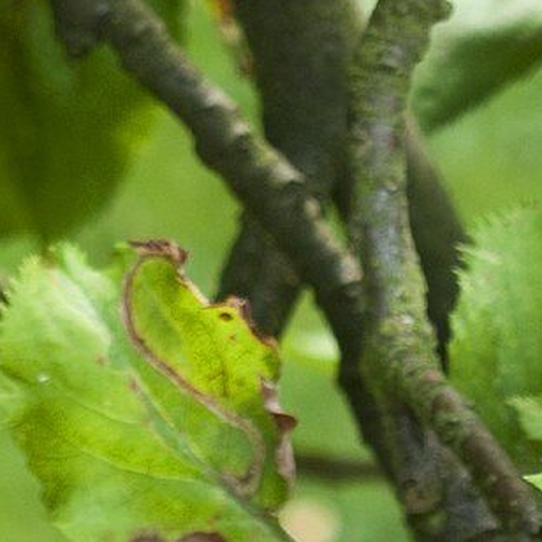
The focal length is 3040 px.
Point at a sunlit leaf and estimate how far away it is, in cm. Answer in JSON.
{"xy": [141, 402], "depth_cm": 36.0}
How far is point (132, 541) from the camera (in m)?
0.360
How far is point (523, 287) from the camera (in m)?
0.365
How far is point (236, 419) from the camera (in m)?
0.364
